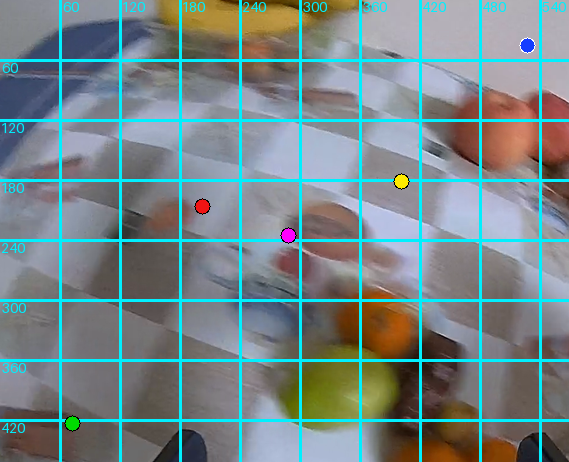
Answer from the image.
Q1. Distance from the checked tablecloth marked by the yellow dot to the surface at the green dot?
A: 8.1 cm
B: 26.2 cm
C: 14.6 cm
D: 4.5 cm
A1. B: 26.2 cm

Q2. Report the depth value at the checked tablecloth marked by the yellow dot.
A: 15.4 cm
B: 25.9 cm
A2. B: 25.9 cm

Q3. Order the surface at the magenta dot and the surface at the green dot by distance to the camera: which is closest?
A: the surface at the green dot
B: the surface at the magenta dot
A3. A: the surface at the green dot

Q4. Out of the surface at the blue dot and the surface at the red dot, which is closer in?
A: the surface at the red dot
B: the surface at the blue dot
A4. A: the surface at the red dot

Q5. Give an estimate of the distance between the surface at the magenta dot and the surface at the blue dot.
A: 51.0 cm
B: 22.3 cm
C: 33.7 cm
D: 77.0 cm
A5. C: 33.7 cm

